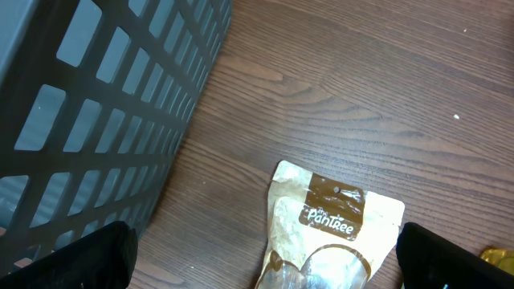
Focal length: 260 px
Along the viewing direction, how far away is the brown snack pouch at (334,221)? 0.299 m
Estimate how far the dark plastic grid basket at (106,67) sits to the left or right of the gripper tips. 0.076 m to the left
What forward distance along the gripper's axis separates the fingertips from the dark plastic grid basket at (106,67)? 0.064 m
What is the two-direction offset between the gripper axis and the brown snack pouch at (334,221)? 0.089 m to the right, then 0.139 m down
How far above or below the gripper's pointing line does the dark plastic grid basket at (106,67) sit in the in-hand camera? 0.050 m up
